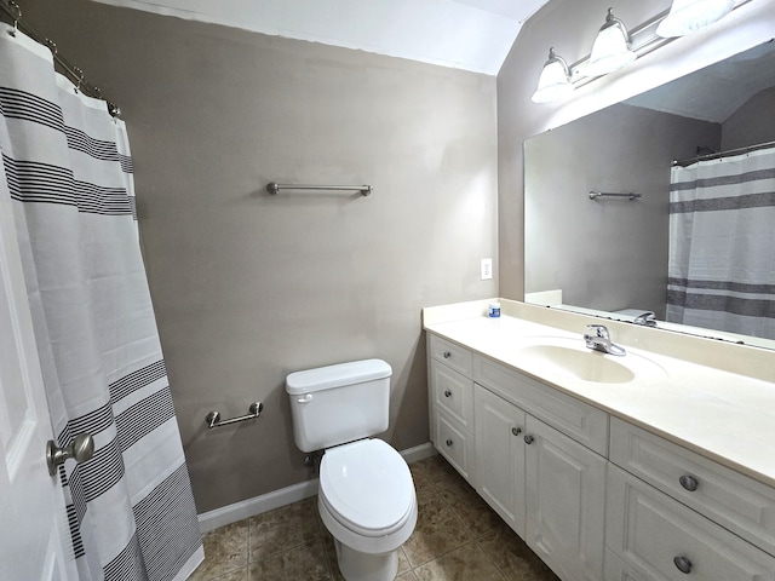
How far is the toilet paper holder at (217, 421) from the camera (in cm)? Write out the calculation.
Opposite edges: (205, 421), (263, 408)
True span ~ 26.3 cm
Span in pixels = sqrt((263 - 205)**2 + (421 - 408)**2) = 59 px
Focal length ~ 330 px
Distance = focal length * true span / span in pixels = 330 * 26.3 / 59 = 147.1 cm
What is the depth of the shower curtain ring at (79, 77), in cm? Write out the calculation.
Opposite edges: (74, 66), (80, 91)
True span ~ 8.9 cm
Span in pixels = sqrt((80 - 74)**2 + (91 - 66)**2) = 26 px
Distance = focal length * true span / span in pixels = 330 * 8.9 / 26 = 113.0 cm
